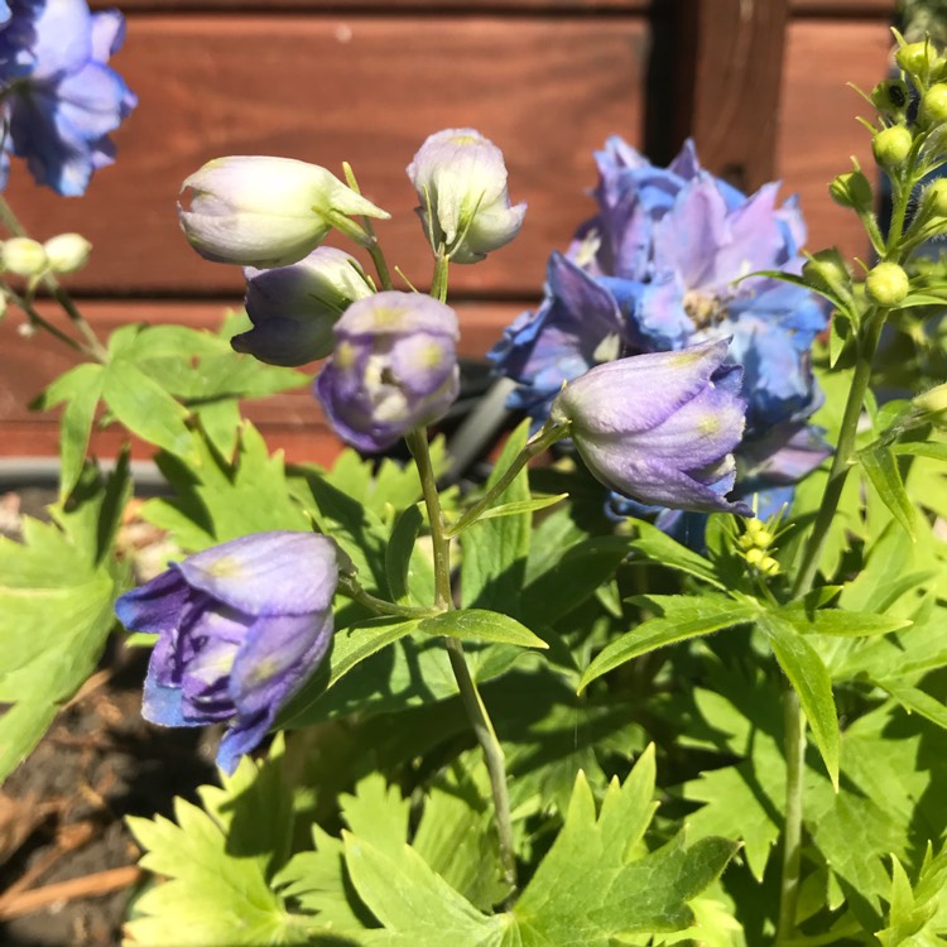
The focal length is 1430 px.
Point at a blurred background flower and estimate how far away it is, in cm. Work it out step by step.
Pixel: (681, 301)
Opposite edges: (582, 225), (825, 448)
Span in pixels = sqrt((825 - 582)^2 + (448 - 225)^2) = 330 px
Real span ≈ 7.7 cm
Distance = focal length * real span / span in pixels = 1430 * 7.7 / 330 = 33.4 cm
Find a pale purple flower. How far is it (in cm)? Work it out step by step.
Pixel: (236, 633)
Opposite edges: (160, 724), (317, 534)
Span in pixels = sqrt((317 - 160)^2 + (724 - 534)^2) = 246 px
Real span ≈ 4.1 cm
Distance = focal length * real span / span in pixels = 1430 * 4.1 / 246 = 23.8 cm
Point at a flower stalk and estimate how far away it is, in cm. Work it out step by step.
Pixel: (462, 667)
Opposite edges: (413, 432), (515, 887)
Span in pixels = sqrt((515 - 413)^2 + (887 - 432)^2) = 466 px
Real span ≈ 8.9 cm
Distance = focal length * real span / span in pixels = 1430 * 8.9 / 466 = 27.3 cm
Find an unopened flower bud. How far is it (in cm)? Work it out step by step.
Pixel: (267, 208)
Opposite edges: (178, 214), (388, 214)
Span in pixels = 388 - 178 = 210 px
Real span ≈ 3.6 cm
Distance = focal length * real span / span in pixels = 1430 * 3.6 / 210 = 24.5 cm
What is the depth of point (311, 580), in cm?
24.0
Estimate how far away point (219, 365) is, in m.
0.378
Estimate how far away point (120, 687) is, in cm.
48.2
